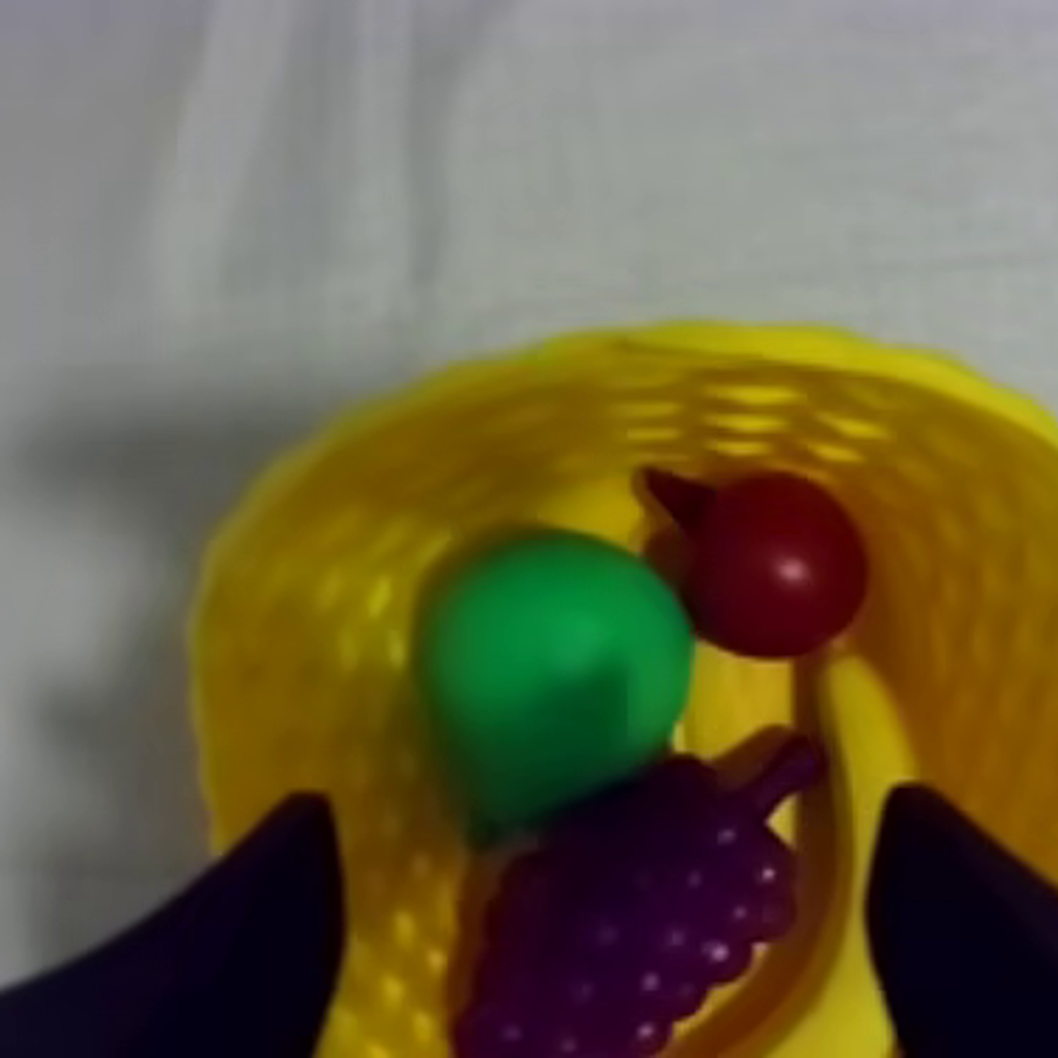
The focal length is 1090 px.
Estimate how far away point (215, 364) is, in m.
0.345
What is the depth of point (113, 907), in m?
0.349
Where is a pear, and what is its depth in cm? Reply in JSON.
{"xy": [547, 671], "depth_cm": 26.3}
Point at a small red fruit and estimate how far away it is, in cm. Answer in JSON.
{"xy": [769, 564], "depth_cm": 27.5}
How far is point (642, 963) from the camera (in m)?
0.246
